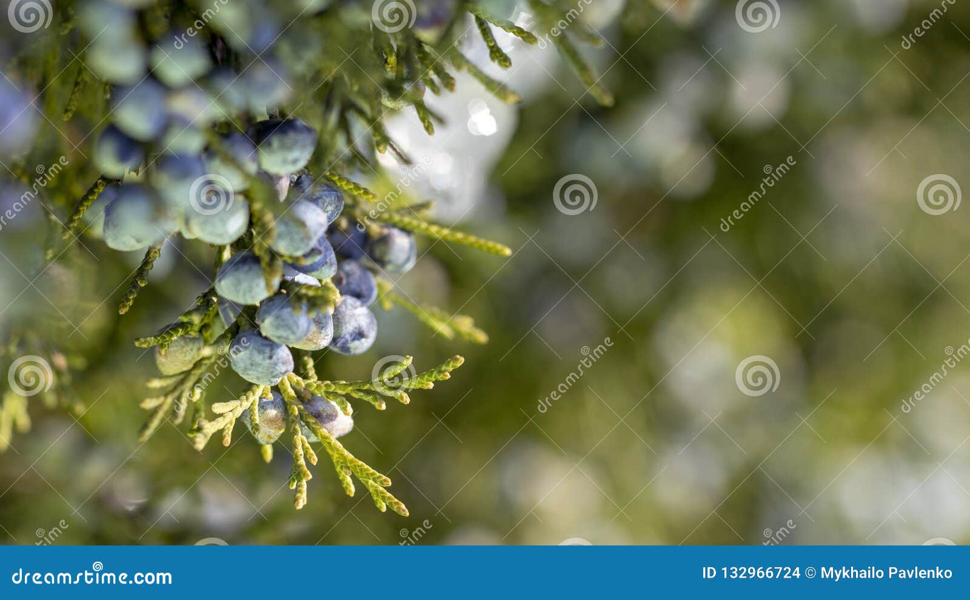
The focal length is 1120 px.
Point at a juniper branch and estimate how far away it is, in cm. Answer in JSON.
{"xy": [140, 277], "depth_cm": 12.4}
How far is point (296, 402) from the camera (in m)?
0.130
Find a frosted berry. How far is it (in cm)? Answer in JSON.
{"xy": [137, 219], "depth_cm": 11.6}
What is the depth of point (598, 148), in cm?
22.2
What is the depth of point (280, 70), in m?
0.119
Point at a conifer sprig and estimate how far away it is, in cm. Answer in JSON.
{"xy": [431, 315], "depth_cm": 15.0}
